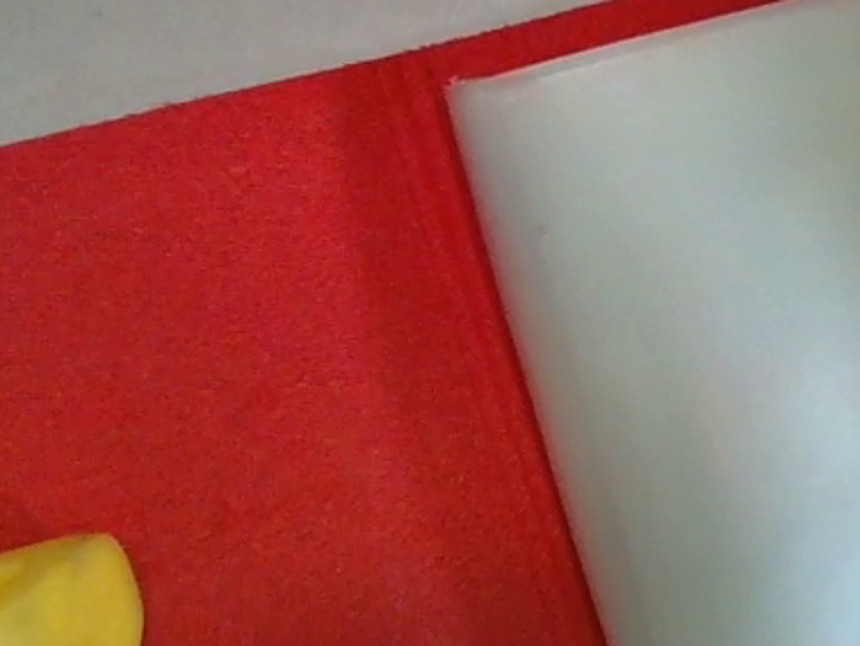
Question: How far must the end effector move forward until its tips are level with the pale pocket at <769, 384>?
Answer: 3.6 centimeters

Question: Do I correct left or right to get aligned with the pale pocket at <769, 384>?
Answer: right

